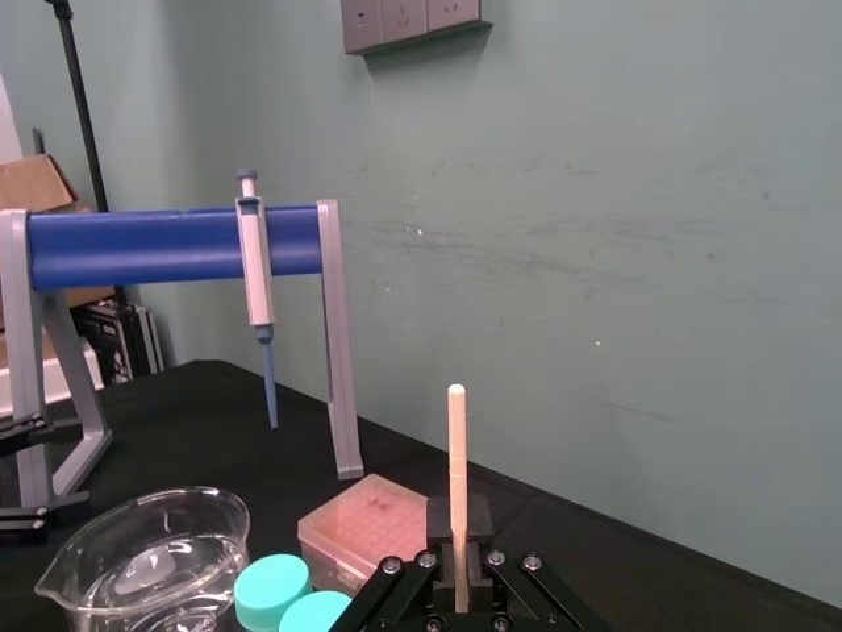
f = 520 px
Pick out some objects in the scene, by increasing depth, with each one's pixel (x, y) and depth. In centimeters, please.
- turquoise cap: [263, 591]; 23.0 cm
- glass beaker: [170, 560]; 28.8 cm
- pink pipette tip box: [344, 540]; 36.4 cm
- blue pipette stand: [42, 256]; 45.9 cm
- pipette: [250, 207]; 47.6 cm
- black metal pole: [82, 102]; 98.1 cm
- cardboard box: [36, 183]; 152.6 cm

